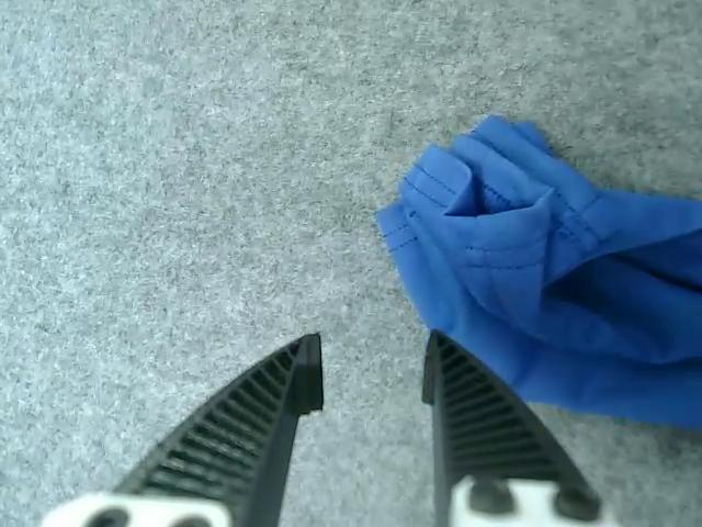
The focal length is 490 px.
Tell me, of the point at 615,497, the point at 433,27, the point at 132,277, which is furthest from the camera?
the point at 132,277

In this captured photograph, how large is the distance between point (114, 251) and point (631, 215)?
0.786ft

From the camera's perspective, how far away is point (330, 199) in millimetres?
237

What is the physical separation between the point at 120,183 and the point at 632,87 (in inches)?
9.89

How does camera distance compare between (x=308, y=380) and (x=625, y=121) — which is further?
(x=625, y=121)

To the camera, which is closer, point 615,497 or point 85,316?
point 615,497

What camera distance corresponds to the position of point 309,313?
0.235 meters

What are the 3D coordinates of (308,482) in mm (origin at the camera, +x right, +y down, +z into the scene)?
(-18, 100, 227)

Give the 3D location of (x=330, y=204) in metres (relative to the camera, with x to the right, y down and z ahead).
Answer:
(-0.009, -0.029, 0.237)

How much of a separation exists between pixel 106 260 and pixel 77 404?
0.076 metres

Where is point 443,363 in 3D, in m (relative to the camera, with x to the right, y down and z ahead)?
(0.023, 0.024, 0.118)

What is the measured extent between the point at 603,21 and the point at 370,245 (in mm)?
140

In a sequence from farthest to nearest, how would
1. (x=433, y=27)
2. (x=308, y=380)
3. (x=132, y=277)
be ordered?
(x=132, y=277) → (x=433, y=27) → (x=308, y=380)

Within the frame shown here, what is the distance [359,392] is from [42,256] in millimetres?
190

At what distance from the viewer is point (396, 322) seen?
0.225 meters

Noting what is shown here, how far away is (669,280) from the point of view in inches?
7.52

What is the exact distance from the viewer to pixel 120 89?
27.1 cm

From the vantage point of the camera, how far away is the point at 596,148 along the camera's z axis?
0.695 ft

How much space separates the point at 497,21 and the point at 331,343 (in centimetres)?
16.5

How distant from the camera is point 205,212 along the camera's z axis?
0.828ft

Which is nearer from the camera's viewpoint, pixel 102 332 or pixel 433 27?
pixel 433 27

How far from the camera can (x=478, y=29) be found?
22.8 cm

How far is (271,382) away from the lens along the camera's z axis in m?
0.112
